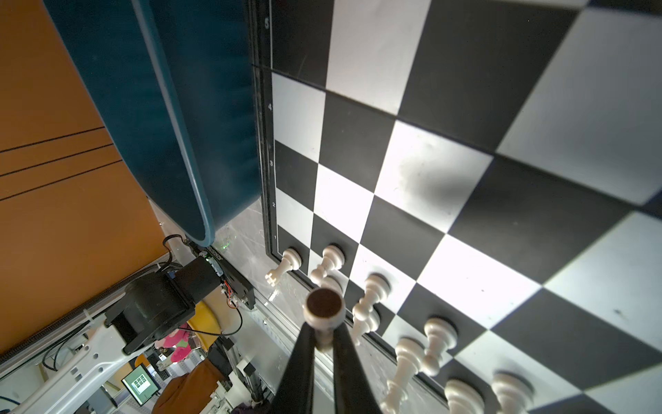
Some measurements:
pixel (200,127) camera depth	13 cm
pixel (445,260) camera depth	11 cm
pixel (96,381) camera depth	32 cm
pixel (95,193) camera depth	51 cm
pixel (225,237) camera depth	35 cm
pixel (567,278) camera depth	8 cm
